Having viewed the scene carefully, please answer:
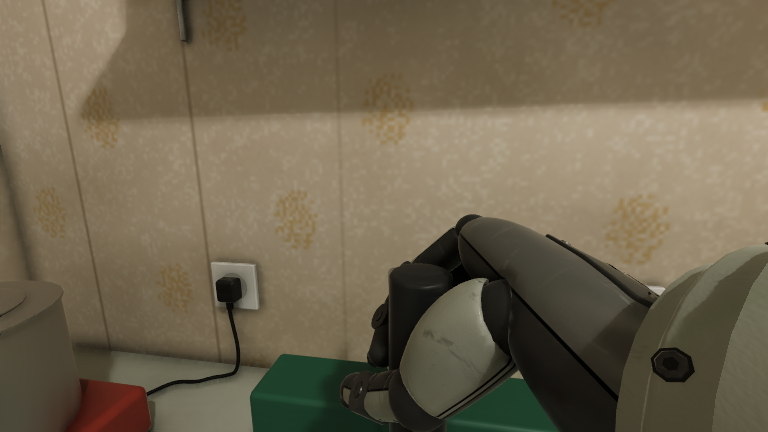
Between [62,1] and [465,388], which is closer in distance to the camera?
[465,388]

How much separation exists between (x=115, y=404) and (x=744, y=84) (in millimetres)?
869

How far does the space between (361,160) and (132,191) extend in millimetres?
424

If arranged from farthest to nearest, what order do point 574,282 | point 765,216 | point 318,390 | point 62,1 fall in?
point 62,1 → point 765,216 → point 318,390 → point 574,282

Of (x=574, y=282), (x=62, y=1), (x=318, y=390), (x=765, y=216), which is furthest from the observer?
(x=62, y=1)

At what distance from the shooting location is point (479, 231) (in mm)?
98

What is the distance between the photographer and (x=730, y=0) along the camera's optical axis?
13.67 inches

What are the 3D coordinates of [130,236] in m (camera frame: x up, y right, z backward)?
(-0.038, -0.469, -0.546)

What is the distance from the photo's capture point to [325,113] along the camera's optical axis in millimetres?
447

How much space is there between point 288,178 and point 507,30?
37.6 centimetres

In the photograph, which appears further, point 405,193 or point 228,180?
point 228,180

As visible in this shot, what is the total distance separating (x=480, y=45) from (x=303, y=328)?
1.716 feet

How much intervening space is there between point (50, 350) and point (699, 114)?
80.8 centimetres

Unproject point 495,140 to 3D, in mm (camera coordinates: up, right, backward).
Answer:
(106, 157, -416)

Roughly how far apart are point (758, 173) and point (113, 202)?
981 millimetres

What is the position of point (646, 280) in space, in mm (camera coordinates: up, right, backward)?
(-91, 371, -418)

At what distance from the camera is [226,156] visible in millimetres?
486

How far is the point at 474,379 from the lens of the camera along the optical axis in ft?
0.234

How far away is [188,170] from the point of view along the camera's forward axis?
0.502 m

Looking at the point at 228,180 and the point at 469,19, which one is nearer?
the point at 469,19

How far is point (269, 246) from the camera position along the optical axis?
50.4cm

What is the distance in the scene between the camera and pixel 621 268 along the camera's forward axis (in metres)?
0.420

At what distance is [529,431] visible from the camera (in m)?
0.186
